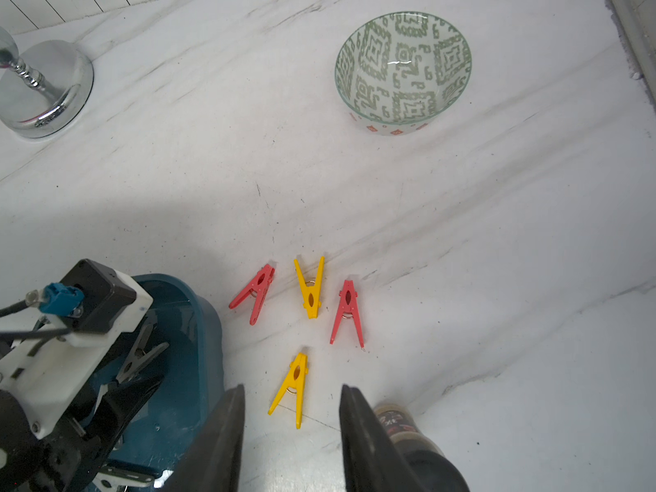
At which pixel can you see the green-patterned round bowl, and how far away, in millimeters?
[403,67], 312 millimeters

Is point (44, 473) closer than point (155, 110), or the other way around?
point (44, 473)

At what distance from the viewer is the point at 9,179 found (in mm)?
331

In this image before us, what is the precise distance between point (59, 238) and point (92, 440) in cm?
26.5

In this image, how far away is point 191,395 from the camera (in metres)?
0.25

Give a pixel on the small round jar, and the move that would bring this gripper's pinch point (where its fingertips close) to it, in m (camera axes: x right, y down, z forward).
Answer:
(394, 419), offset (0.059, 0.067, 0.113)

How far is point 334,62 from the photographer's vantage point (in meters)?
0.35

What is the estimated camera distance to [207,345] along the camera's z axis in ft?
0.67

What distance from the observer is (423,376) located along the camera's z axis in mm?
249

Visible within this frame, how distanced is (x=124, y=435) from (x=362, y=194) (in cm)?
32.2

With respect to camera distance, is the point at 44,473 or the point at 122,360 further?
the point at 122,360

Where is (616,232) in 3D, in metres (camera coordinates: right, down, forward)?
(0.250, -0.011, 0.276)

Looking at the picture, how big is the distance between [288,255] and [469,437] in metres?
0.21

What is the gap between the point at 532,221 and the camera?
28.2cm

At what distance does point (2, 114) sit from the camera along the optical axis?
334 millimetres

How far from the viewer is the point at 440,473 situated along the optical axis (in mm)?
138

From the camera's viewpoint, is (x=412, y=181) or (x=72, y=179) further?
(x=72, y=179)

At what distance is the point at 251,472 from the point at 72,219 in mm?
340

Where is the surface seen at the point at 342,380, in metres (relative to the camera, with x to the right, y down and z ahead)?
(0.012, 0.112, 0.250)
